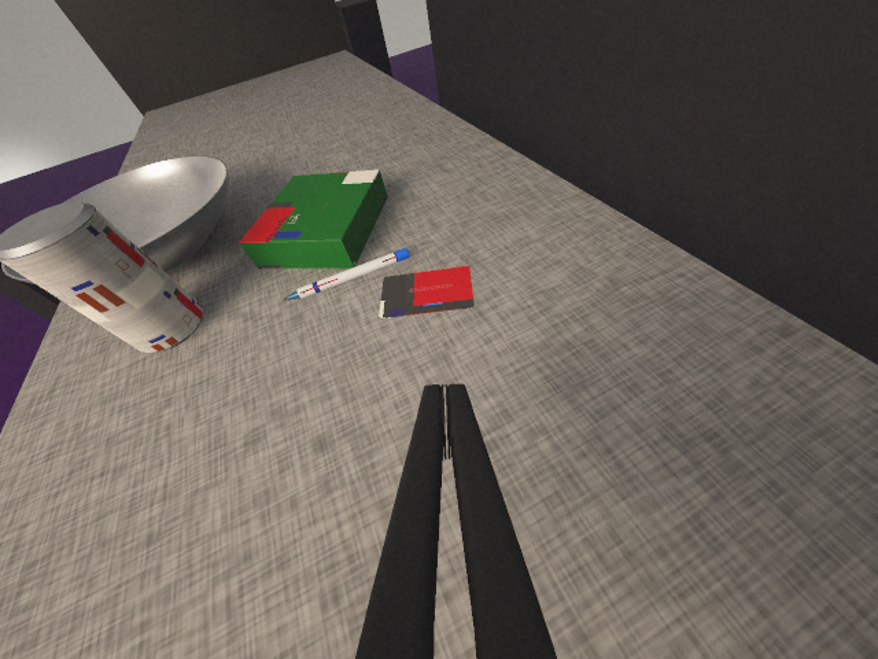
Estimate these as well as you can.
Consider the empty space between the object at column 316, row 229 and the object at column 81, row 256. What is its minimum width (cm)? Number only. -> 7
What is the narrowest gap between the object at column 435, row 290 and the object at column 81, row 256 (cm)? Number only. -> 18
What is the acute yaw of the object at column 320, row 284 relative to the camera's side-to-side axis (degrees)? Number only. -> 22
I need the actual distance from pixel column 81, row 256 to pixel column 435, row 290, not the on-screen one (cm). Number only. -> 26
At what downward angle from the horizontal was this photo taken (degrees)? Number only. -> 51
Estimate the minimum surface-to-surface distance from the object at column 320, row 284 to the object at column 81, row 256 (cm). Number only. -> 9
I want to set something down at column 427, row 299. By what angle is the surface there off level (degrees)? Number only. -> 0
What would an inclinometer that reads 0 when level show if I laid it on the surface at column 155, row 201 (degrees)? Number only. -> 39
